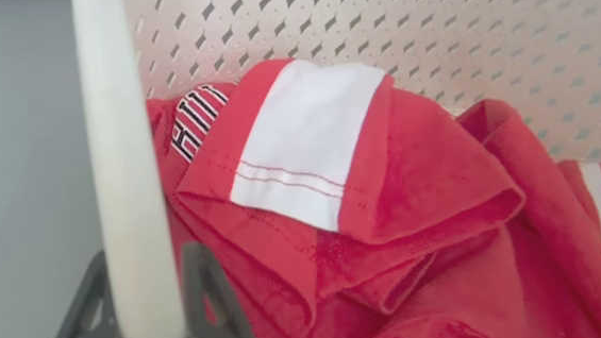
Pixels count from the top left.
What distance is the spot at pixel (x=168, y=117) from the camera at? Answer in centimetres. Roughly 21.8 cm
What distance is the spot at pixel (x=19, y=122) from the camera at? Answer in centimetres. Roughly 26.9 cm
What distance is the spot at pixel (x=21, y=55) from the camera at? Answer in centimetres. Roughly 29.0 cm
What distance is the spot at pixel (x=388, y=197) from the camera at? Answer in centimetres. Roughly 21.3 cm
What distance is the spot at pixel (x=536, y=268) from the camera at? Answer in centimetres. Roughly 23.1 cm
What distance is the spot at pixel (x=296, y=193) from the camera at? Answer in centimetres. Roughly 20.9 cm
